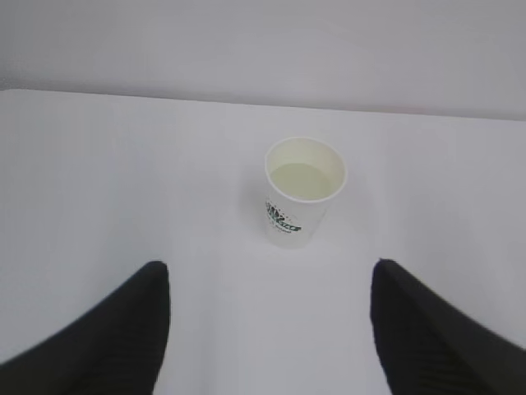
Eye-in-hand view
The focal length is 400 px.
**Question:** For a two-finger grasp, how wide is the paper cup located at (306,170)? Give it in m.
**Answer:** 0.069 m.

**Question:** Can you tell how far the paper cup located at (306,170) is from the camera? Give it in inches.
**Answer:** 17.6 in.

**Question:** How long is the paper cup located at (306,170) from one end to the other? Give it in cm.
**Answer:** 11.7 cm.

